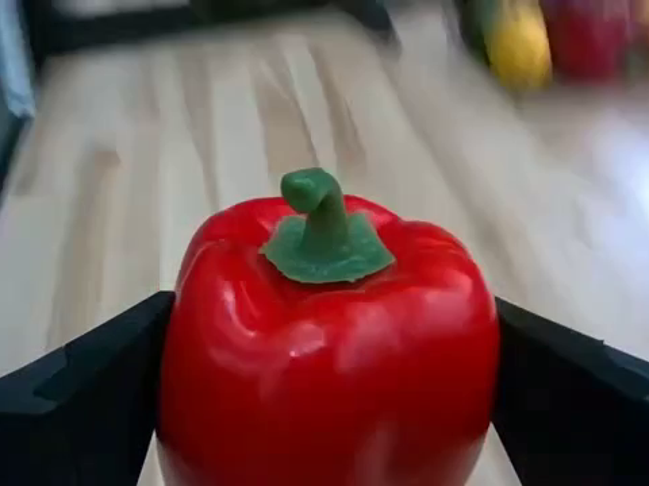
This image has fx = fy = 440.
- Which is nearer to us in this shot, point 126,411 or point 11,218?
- point 126,411
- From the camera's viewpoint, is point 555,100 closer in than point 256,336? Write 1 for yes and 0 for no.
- 0
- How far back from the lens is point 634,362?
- 74 millimetres
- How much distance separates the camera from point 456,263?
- 89 millimetres
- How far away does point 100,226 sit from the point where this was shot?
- 331 millimetres
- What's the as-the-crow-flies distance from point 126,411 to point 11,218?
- 347 millimetres
